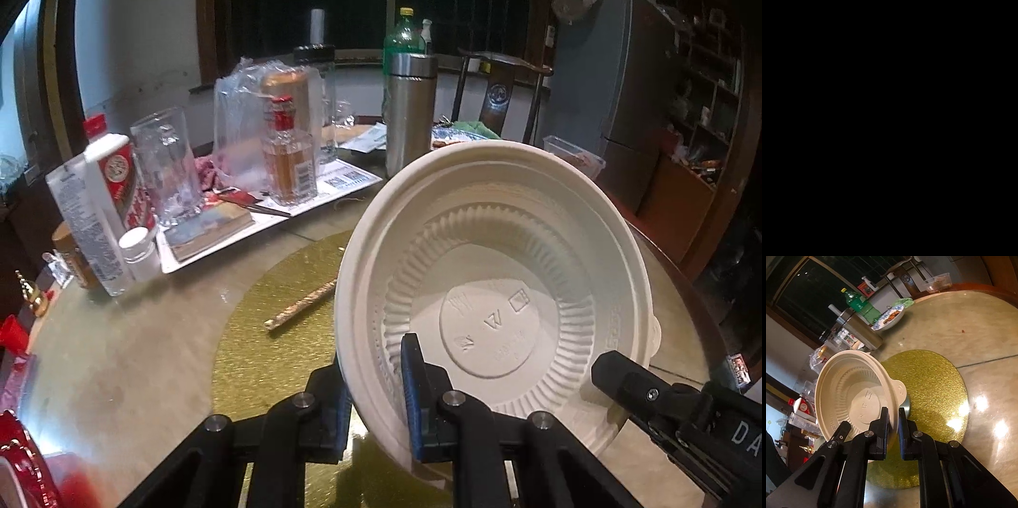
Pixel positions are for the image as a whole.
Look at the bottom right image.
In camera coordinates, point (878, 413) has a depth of 16cm.
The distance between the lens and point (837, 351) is 42cm.
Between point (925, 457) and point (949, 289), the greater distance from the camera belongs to point (949, 289).
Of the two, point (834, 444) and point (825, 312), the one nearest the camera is point (834, 444).
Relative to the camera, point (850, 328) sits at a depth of 36cm.
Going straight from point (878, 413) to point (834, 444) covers 10cm.
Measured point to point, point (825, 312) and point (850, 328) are 126cm apart.
